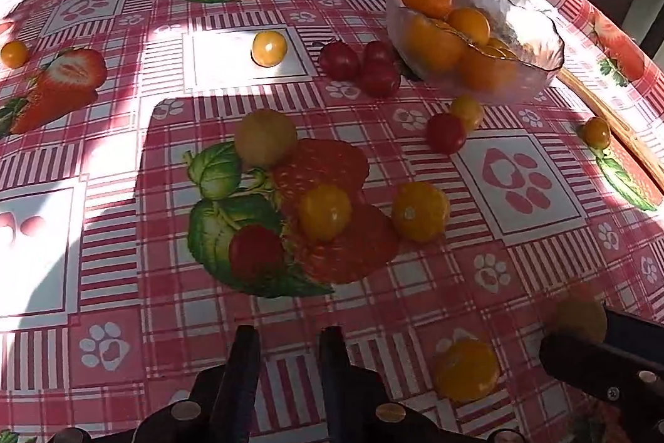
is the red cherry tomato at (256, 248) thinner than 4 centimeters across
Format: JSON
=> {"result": true}
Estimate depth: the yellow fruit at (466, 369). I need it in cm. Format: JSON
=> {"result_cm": 11.1}
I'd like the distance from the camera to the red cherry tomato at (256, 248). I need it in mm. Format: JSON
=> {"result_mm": 147}
